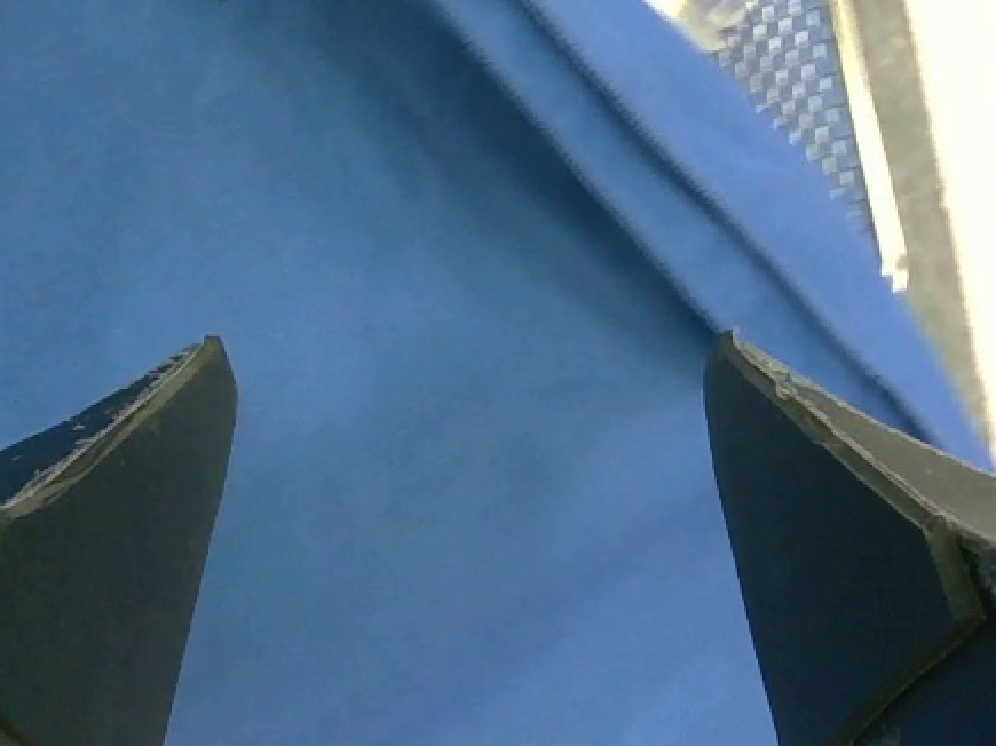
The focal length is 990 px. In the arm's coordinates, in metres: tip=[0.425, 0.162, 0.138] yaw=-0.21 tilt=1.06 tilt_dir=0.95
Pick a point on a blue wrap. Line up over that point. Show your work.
Blue wrap: at (78, 42)
Spot straight below the gripper: (293, 345)
Offset right in the picture ≈ -0.043 m
Offset up in the picture ≈ 0.054 m
Picture right, in the arm's axes = (cos(yaw), sin(yaw)) = (cos(-0.21), sin(-0.21)) = (0.978, -0.208)
Picture up, in the arm's axes = (-sin(yaw), cos(yaw)) = (0.208, 0.978)
Move = offset right * picture right + offset up * picture up = -0.043 * (0.978, -0.208) + 0.054 * (0.208, 0.978) = (-0.031, 0.062) m
Target = tip + move = (0.425, 0.162) + (-0.031, 0.062) = (0.394, 0.224) m
Distance to move = sqrt((-0.031)^2 + 0.062^2) = 0.069 m
Lined up to begin with (within 0.02 m)? 0.069 >= 0.02, so no
